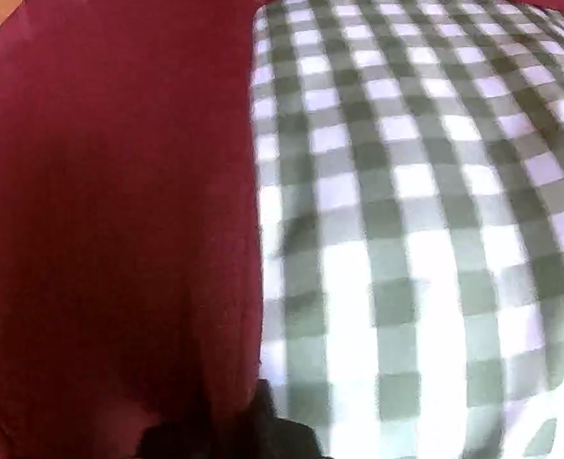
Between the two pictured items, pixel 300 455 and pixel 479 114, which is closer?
pixel 300 455

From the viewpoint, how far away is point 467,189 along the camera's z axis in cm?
13.9

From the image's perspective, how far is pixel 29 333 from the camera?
5.13 inches

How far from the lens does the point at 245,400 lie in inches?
4.07

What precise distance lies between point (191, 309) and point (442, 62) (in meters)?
0.176

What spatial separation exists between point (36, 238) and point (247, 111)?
0.111 m

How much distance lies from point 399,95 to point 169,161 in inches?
4.23

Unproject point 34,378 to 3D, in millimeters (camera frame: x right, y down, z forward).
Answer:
(-92, 53, 120)

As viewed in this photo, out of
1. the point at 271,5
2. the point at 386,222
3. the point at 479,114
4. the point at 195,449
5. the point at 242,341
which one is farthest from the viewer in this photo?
the point at 271,5

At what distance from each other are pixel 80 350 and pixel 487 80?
0.728 feet

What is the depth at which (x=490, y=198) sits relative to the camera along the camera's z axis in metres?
0.136

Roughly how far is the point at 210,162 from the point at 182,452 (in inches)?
4.50

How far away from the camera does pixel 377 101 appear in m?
0.173

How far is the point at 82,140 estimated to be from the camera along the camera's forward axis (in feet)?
0.581

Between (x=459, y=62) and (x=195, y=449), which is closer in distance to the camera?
(x=195, y=449)

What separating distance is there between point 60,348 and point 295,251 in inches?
3.67

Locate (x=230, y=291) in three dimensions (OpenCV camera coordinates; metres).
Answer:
(-0.016, 0.020, 0.127)

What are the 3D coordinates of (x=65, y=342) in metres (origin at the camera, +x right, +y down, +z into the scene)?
(-0.079, 0.040, 0.127)

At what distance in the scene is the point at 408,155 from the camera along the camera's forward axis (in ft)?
0.499

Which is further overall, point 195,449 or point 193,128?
point 193,128

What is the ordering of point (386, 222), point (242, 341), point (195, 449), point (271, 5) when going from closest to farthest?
point (195, 449) → point (242, 341) → point (386, 222) → point (271, 5)

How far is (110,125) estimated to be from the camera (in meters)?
0.179

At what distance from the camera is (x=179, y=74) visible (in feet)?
0.631
